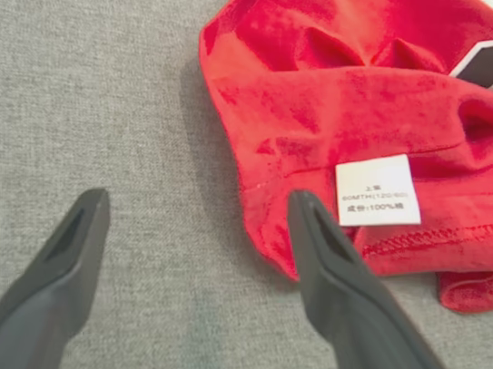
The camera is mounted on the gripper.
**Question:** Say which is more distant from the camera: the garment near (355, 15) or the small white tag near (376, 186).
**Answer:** The garment

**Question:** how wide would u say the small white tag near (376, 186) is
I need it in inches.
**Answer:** Roughly 1.0 in

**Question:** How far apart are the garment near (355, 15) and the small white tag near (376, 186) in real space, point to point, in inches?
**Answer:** Roughly 3.6 in

